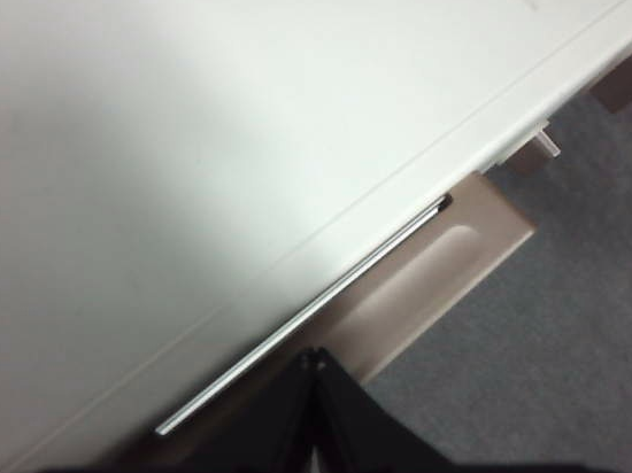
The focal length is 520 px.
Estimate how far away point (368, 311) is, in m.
0.146
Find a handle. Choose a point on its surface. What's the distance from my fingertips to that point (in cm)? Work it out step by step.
Where the fingertips would meet: at (317, 386), depth ≈ 12.3 cm
Handle: at (431, 273), depth ≈ 15.2 cm
Forward = object depth - fingertip depth = 15.2 - 12.3 = 2.9 cm
Right of the fingertips ≈ 3.3 cm
Down from the fingertips ≈ -2.6 cm
Distance = sqrt(forward^2 + right^2 + down^2) = sqrt(2.9^2 + 3.3^2 + (-2.6)^2) = 5.1 cm
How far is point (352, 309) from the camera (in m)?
0.146
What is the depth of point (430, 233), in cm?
15.4
